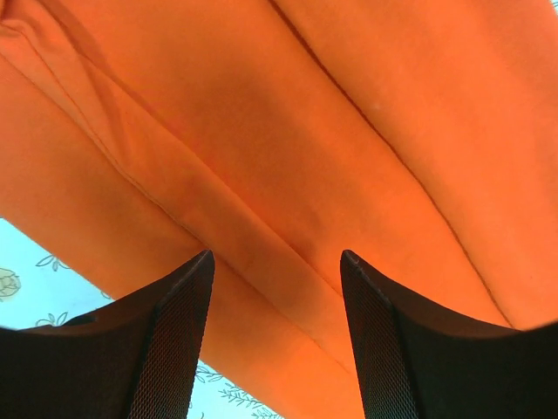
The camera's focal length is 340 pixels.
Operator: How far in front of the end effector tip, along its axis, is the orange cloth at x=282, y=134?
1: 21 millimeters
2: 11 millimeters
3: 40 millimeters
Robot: 3: 40 millimeters
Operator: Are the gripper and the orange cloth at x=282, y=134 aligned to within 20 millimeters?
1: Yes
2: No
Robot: 2: No
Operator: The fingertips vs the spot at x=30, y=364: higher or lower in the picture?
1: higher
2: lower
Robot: 1: higher
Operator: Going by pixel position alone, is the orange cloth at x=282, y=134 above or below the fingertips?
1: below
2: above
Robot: 2: above
